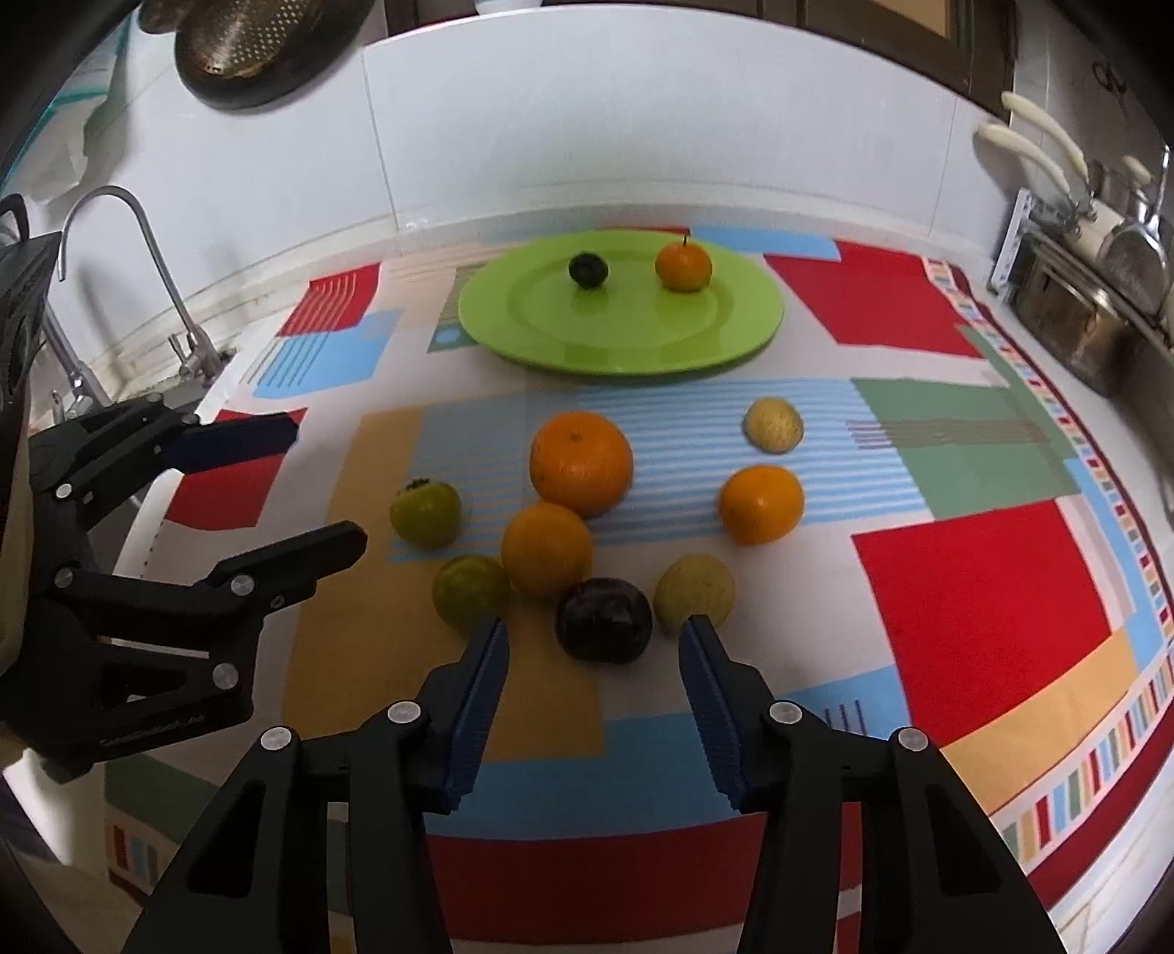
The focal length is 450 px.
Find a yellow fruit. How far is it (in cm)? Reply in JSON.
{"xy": [698, 584], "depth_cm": 14.2}
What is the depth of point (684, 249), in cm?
27.6
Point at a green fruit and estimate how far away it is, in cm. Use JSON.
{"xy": [425, 511], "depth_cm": 16.6}
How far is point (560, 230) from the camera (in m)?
0.361
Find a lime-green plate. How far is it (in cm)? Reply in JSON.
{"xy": [523, 306], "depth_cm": 28.8}
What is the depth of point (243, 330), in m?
0.362
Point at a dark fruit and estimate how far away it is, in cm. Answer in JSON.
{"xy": [605, 617], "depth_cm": 13.5}
